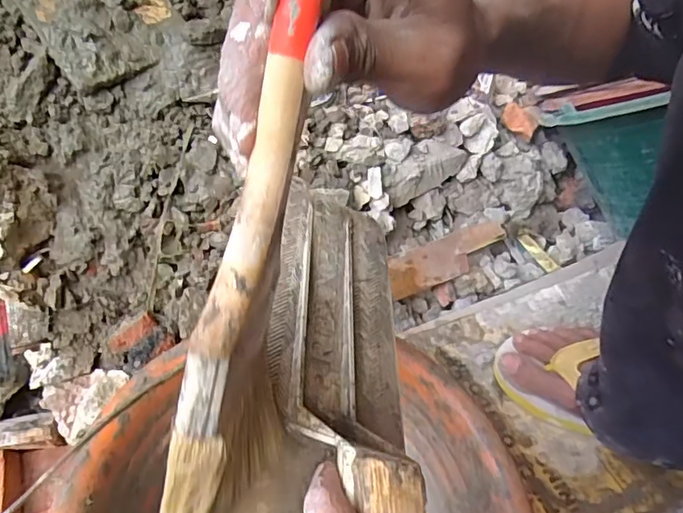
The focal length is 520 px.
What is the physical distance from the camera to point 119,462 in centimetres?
31.4

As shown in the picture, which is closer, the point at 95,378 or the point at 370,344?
the point at 370,344

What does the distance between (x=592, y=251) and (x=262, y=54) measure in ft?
2.075

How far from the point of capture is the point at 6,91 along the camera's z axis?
1.703 feet

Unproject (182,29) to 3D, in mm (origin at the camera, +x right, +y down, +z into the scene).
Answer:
(-178, -254, 555)

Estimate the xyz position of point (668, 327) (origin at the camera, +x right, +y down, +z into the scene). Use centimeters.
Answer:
(18.7, 4.0, 31.4)

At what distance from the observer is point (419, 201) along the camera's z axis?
2.097 feet

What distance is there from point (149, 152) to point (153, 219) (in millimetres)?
73

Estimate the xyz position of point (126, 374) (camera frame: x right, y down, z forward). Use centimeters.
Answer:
(-20.5, 11.1, 48.9)

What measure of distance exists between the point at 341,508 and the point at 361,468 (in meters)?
0.016

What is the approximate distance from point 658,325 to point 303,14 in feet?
0.951

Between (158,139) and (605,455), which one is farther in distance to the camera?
(158,139)

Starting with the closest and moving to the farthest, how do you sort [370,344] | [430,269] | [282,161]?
[282,161] → [370,344] → [430,269]

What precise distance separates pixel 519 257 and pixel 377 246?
1.269 feet

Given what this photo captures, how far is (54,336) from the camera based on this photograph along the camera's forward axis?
49.4cm

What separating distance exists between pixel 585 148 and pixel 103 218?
0.539 metres

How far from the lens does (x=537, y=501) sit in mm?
451

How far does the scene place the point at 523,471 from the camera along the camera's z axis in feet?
1.533

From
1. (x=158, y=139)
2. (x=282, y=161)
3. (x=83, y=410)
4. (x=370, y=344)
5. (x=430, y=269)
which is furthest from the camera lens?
(x=430, y=269)

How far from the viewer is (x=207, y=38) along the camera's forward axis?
52.9cm

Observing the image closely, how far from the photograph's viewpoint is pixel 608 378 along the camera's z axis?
15.37 inches

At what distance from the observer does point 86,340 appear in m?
0.503
